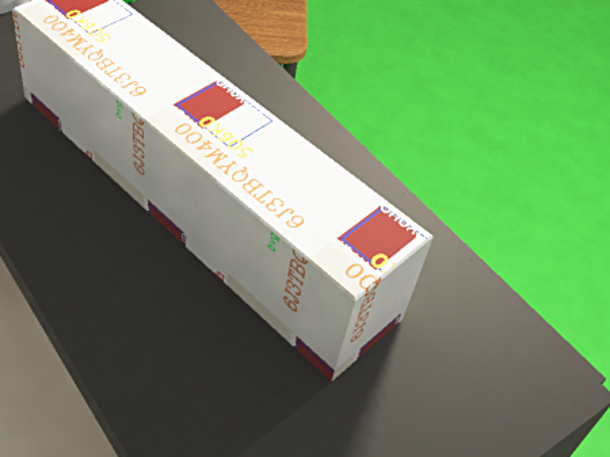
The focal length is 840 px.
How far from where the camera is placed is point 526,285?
1.911m

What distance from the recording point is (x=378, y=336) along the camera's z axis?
306 mm

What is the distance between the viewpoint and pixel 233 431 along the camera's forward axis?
0.279m

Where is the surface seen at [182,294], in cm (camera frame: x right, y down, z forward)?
(-4.5, 2.4, 31.0)

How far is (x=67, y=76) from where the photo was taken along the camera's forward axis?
1.059ft

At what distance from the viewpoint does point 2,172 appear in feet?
1.102

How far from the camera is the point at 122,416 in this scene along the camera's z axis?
10.91 inches

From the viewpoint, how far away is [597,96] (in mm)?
2369

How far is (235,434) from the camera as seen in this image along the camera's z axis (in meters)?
0.279

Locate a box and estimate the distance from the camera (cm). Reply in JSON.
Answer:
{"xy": [222, 174], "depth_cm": 28.4}
